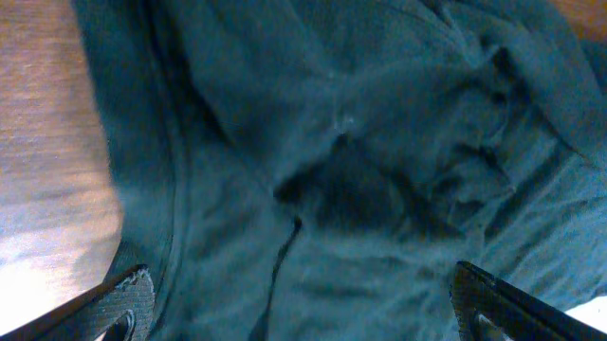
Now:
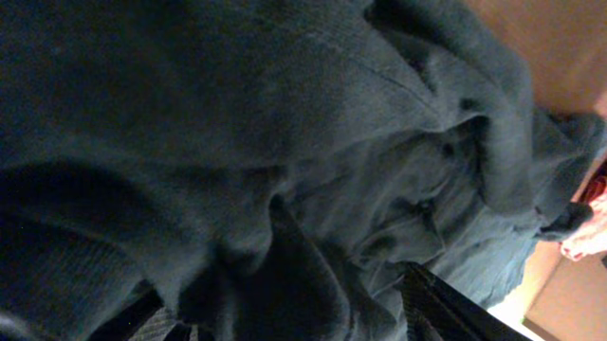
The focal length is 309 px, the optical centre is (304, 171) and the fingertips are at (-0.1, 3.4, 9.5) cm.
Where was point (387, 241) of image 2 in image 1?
[454, 181]
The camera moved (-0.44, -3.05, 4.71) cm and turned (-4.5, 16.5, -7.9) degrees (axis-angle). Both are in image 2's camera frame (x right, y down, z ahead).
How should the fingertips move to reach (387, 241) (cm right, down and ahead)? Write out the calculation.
In image 1: (454, 181)
Lens distortion: small
Corrected for the turn = (454, 181) rotated by (4.5, -16.5, 7.9) degrees = (354, 170)
Disparity in y = 170 - 241 = -71 px
Pixels from centre = 170 - 171 = -1 px
Depth = (focal length * move down - pixels from centre * move ahead) / disparity = (309 * (-3.05) - (-1) * 4.71) / (-71) = (-942.45 - (-4.71)) / (-71) = -937.74 / (-71) = 13.2 cm
Right of the camera = (x - centre x) * depth / focal length = (387 - 304) * 13.2 / 309 = 3.5 cm
Down from the camera = (y - centre y) * depth / focal length = (241 - 171) * 13.2 / 309 = 3.0 cm
Offset = (right, down, depth) - fingertips = (3.5, 3.0, 13.2) - (-0.1, 3.4, 9.5) = (3.6, -0.4, 3.7) cm
Is that point where the fingertips would close? no
